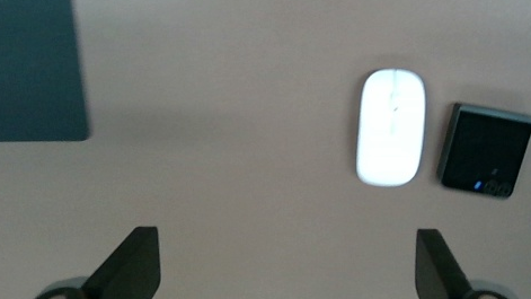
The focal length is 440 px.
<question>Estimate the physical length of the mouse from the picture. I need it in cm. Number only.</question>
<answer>11.3</answer>
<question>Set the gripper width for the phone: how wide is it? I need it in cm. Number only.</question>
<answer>7.5</answer>
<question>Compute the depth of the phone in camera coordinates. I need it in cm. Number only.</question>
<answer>40.8</answer>
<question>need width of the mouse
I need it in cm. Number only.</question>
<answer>5.9</answer>
